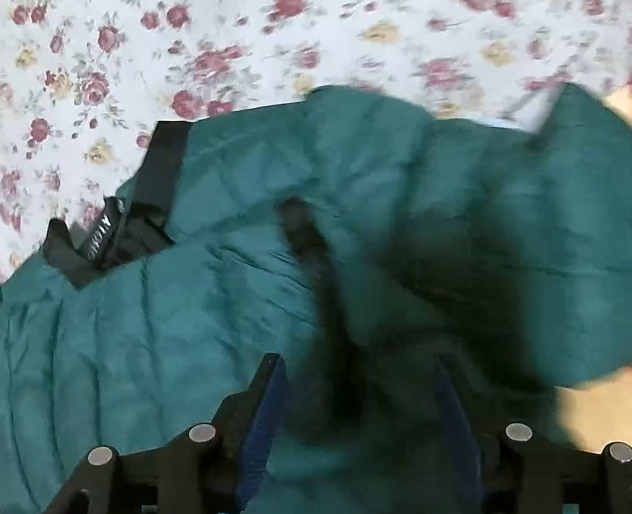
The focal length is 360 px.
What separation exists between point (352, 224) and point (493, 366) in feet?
0.345

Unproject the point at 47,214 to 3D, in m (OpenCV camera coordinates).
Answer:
(-0.279, -0.045, 0.294)

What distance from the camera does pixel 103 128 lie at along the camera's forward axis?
0.821ft

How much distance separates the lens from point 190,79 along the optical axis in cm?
23.2

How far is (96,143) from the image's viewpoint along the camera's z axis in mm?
257

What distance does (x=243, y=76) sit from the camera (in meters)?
0.231

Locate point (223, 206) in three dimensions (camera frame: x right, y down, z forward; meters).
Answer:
(-0.059, -0.032, 0.222)

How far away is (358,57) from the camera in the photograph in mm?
222

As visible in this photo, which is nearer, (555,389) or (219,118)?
(555,389)

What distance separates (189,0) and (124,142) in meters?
0.122

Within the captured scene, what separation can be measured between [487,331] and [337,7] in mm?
222

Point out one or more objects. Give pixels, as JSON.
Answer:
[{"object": "sleeve", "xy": [613, 237]}]

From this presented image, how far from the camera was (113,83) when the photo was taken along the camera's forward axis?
0.232 meters

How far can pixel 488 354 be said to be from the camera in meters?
0.136

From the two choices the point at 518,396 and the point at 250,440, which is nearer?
the point at 250,440

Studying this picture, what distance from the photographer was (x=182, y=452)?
2.53 inches

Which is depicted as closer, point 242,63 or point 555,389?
point 555,389

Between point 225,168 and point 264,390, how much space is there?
0.568ft
